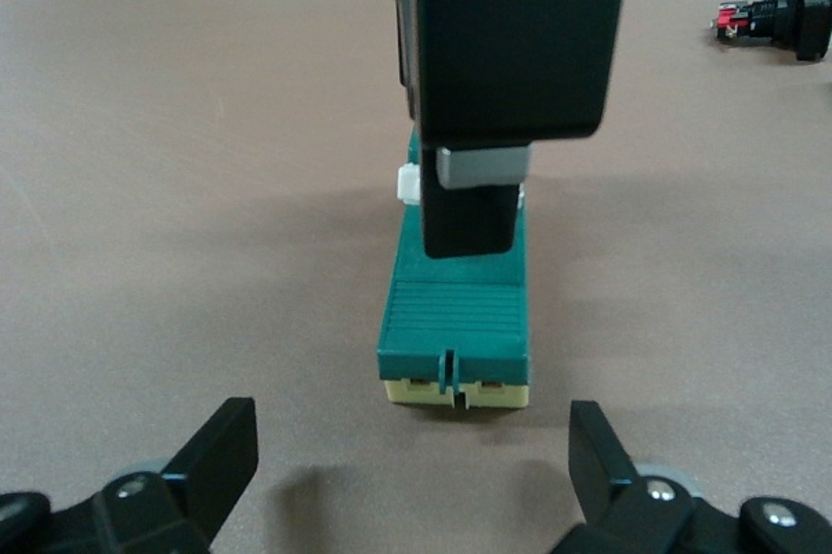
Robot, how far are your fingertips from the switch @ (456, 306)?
About 4.2 centimetres straight-line.
